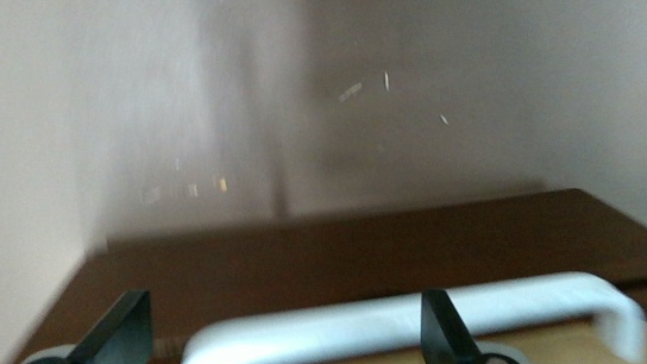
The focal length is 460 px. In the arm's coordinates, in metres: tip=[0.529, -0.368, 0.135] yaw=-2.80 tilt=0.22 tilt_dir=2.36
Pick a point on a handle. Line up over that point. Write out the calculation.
Handle: at (265, 343)
Going straight down, the gripper lands at: (278, 162)
Offset right in the picture ~ -0.007 m
Offset up in the picture ~ -0.009 m
Picture right, in the arm's axes = (cos(yaw), sin(yaw)) = (cos(-2.80), sin(-2.80)) = (-0.942, -0.335)
Picture up, in the arm's axes = (-sin(yaw), cos(yaw)) = (0.335, -0.942)
Move = offset right * picture right + offset up * picture up = -0.007 * (-0.942, -0.335) + (-0.009) * (0.335, -0.942) = (0.004, 0.011) m
New position = tip + move = (0.529, -0.368) + (0.004, 0.011) = (0.533, -0.357) m
Length of the move = sqrt(0.004**2 + 0.011**2) = 0.012 m
Lined up already (within 0.02 m)? 0.012 < 0.02, so yes
